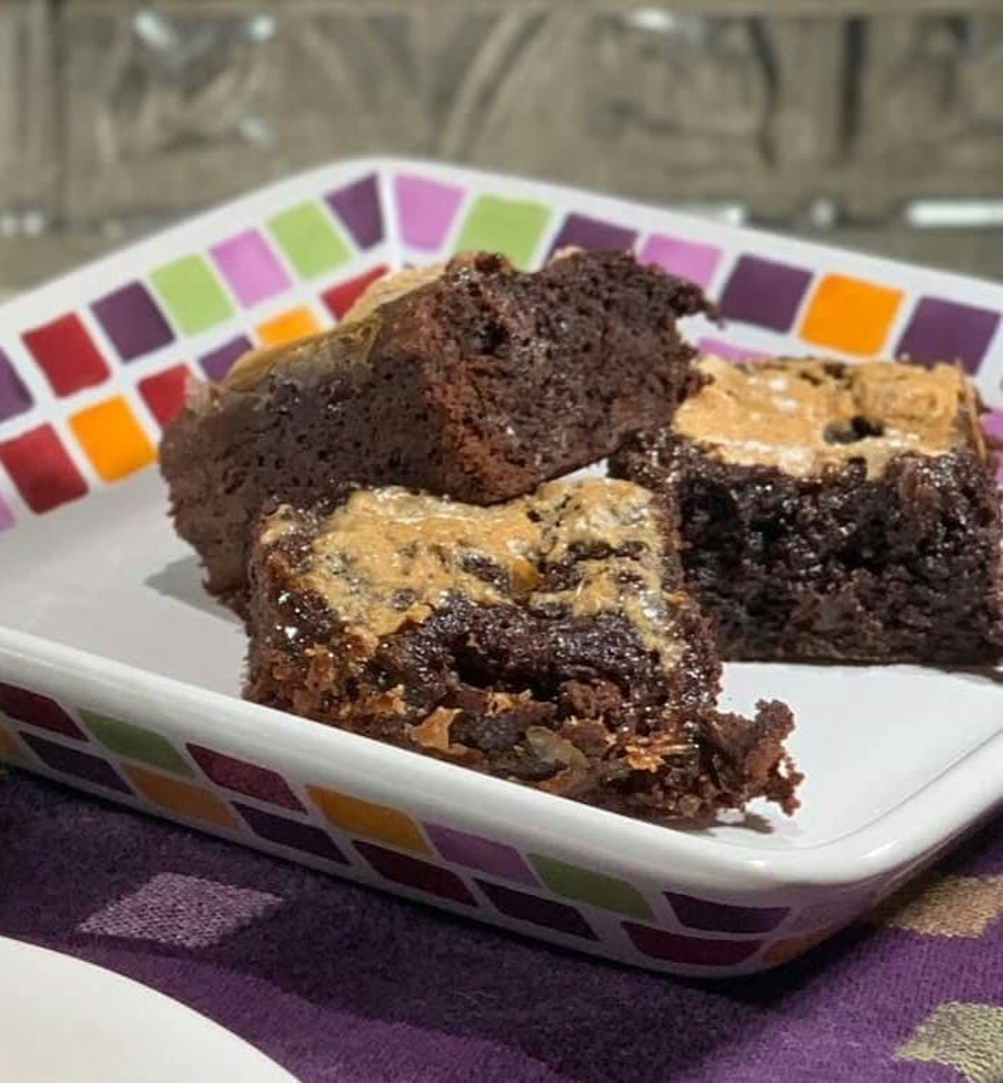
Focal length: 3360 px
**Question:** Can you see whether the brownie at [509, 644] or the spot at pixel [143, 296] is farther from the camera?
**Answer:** The spot at pixel [143, 296].

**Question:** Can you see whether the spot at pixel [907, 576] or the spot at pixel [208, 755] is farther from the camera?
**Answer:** The spot at pixel [907, 576].

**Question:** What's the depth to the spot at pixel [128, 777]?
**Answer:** 0.380m.

